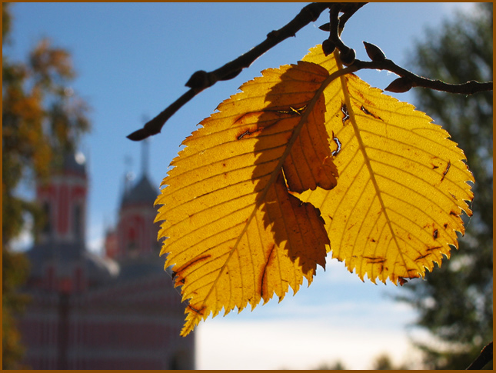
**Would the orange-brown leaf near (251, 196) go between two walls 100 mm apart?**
Yes.

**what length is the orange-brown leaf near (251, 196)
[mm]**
Roughly 93 mm at its longest.

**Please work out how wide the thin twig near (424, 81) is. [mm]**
About 3 mm, judging by the image.

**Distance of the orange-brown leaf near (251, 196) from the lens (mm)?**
I'd estimate 240 mm.

